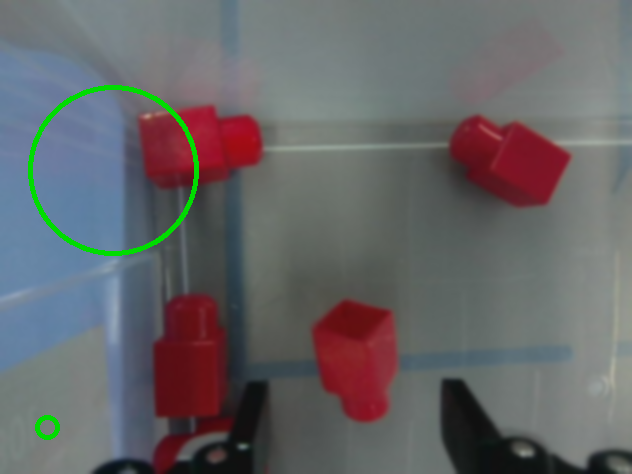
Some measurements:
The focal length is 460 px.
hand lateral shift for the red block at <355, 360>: Right by 0.4 cm
